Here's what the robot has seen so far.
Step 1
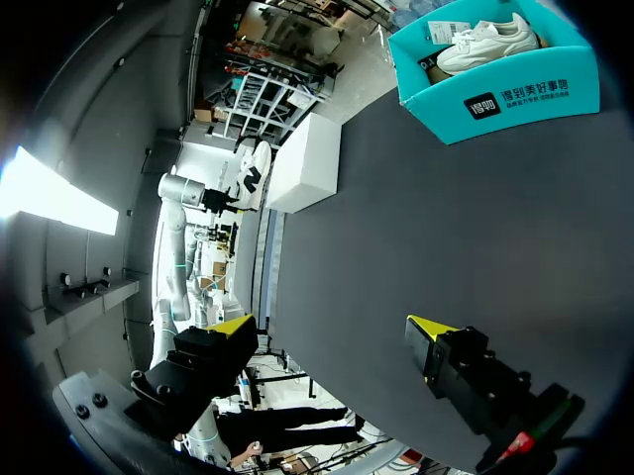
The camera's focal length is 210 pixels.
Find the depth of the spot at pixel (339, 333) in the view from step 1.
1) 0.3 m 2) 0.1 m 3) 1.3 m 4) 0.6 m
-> 4
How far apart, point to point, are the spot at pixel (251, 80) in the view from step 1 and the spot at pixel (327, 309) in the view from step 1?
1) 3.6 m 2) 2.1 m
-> 1
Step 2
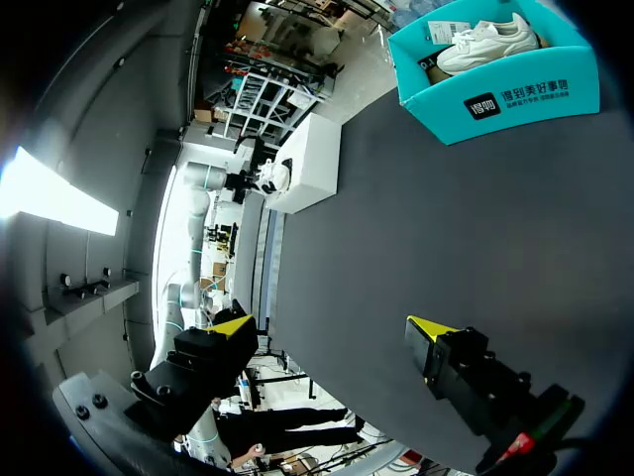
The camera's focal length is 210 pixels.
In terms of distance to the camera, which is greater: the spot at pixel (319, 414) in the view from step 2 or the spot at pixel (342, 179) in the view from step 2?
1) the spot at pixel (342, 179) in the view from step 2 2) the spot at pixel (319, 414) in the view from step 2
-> 2
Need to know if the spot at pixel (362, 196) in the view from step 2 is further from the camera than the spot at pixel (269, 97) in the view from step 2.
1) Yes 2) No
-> 2
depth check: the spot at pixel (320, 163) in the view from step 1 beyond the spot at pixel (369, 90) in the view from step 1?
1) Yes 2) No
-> 2
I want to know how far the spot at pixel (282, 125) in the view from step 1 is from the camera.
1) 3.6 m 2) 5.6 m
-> 1
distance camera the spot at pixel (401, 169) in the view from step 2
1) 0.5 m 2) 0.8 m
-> 1
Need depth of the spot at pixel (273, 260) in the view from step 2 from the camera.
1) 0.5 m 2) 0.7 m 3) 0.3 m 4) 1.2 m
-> 4
